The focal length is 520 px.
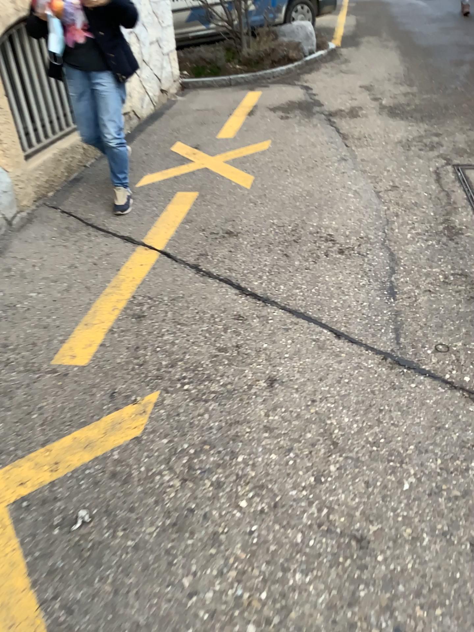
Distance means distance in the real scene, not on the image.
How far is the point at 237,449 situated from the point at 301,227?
1614mm

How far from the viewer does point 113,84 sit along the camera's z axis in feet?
9.84

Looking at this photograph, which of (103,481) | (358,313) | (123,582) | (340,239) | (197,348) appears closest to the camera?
(123,582)

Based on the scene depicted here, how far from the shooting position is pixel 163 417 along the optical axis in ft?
5.72

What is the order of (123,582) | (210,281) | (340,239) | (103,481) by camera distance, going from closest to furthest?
1. (123,582)
2. (103,481)
3. (210,281)
4. (340,239)

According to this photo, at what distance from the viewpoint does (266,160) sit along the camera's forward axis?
385cm

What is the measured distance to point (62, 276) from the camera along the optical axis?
2602mm

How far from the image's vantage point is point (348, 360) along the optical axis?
6.36 ft

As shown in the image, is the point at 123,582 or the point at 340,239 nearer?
the point at 123,582

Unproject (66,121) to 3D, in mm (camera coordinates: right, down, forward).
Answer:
(-1263, -1404, 3889)

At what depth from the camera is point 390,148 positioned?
12.9 ft

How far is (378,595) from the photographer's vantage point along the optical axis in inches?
47.9

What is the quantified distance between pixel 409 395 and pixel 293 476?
53 cm

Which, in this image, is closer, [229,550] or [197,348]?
[229,550]

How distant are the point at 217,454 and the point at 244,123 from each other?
147 inches

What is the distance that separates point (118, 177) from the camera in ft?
10.5

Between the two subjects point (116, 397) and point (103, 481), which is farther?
point (116, 397)

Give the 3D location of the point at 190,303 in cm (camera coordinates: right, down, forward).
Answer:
(-20, -2, 231)

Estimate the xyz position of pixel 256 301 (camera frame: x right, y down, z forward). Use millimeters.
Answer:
(92, -35, 2301)

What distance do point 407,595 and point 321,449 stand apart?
18.3 inches

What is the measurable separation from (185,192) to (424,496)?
252 cm

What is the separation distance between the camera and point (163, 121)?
4.97 m

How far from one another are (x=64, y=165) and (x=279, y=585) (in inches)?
132
